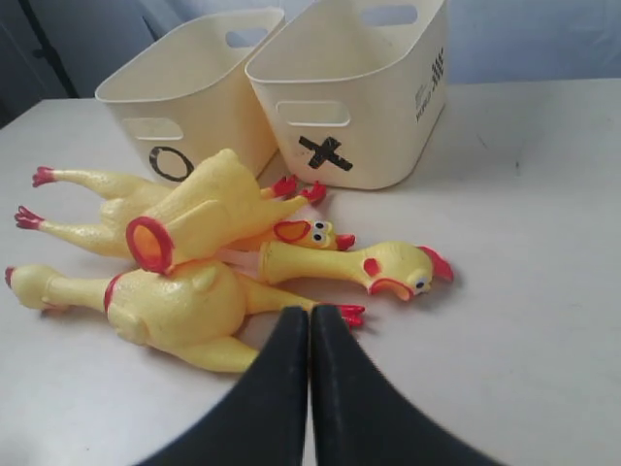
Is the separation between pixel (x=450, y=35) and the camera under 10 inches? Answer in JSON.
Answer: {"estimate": false}
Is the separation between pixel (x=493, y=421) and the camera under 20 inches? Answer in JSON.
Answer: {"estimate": true}
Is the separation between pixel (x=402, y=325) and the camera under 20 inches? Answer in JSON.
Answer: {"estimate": true}
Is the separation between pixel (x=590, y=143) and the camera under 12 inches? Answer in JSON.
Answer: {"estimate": false}
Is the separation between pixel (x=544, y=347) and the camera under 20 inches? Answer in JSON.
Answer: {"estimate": true}
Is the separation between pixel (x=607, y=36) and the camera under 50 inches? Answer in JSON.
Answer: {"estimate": true}
